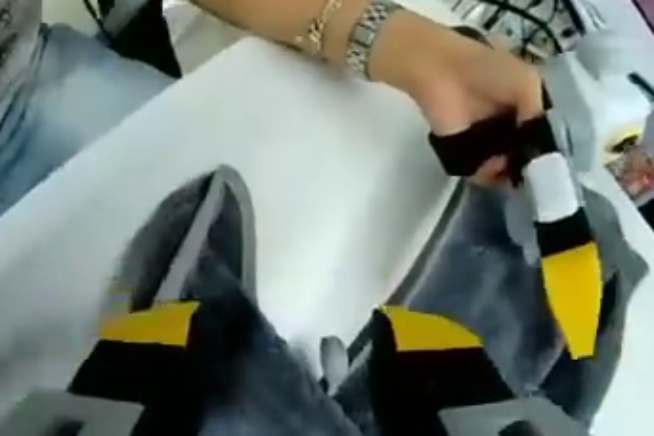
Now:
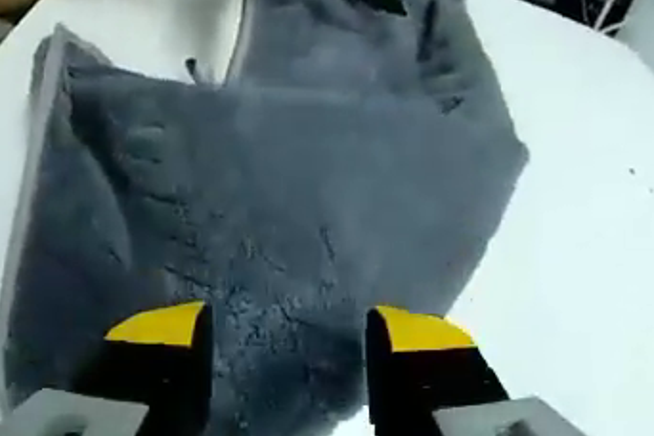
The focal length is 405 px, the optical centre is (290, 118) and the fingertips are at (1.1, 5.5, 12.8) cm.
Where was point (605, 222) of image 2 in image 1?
out of view
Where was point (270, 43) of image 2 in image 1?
[446, 282]
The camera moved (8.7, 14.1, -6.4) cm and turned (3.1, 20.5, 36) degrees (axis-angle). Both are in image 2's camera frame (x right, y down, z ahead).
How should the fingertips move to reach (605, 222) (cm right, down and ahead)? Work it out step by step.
In image 1: out of view, so can't triangulate
Depth by eye ~ 24.3 cm
Right of the camera ~ 25.2 cm
Down from the camera ~ 8.3 cm
From the fingertips = (right, down, depth) - fingertips = (25.2, 8.3, 24.3) - (1.1, 5.5, 12.8) = (24.1, 2.8, 11.5) cm
Between the fingers? no
